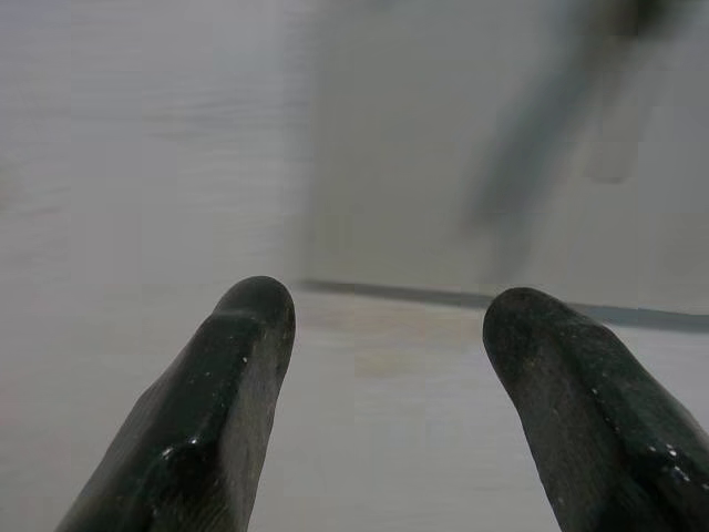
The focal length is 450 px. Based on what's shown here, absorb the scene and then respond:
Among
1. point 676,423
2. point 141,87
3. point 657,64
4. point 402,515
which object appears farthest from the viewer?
point 402,515

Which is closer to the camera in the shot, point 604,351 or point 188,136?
point 604,351

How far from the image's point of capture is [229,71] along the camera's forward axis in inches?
7.09

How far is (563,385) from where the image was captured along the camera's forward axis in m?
0.07

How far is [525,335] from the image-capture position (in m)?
0.09

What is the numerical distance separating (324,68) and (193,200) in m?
0.08

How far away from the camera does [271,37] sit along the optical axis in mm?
173

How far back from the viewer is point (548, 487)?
0.08 meters

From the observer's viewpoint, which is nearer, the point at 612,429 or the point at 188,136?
the point at 612,429

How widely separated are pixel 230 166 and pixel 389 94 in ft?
0.24

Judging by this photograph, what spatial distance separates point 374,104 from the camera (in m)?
0.18

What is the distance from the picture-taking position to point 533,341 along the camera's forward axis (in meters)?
0.08

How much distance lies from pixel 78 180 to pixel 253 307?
6.60 inches

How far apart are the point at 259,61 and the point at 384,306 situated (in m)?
0.12

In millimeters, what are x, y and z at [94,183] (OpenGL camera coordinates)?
(-120, 36, -204)

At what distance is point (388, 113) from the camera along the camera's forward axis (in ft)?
0.59

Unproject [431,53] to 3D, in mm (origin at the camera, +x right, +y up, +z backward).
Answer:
(28, 79, -170)

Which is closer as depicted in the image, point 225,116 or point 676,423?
point 676,423

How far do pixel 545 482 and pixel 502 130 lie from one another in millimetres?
138

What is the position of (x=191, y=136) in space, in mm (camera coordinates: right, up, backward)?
(-72, 54, -193)

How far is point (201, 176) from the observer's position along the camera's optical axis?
0.20m

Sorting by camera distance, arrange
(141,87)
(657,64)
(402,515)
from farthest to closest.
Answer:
(402,515)
(141,87)
(657,64)
